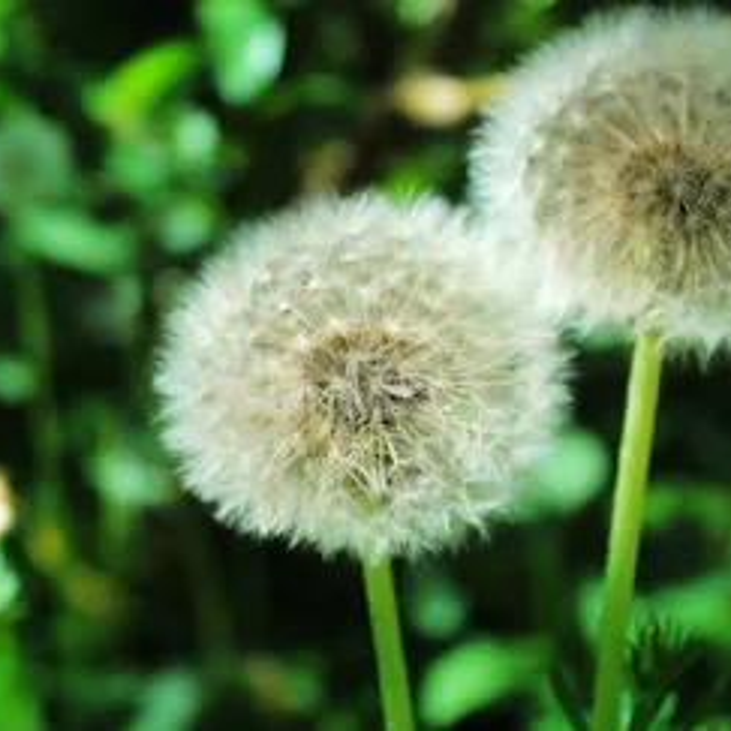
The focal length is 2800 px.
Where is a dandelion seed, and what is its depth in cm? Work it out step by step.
Location: (359, 380)
Endpoints: (157, 383), (561, 377)
Apparent size = sqrt((561 - 157)^2 + (383 - 377)^2) = 404 px
Actual size ≈ 4.5 cm
Depth = focal length * actual size / apparent size = 2800 * 4.5 / 404 = 31.2 cm
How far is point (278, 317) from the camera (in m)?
0.32
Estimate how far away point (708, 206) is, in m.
0.31
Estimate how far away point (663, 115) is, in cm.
31.7
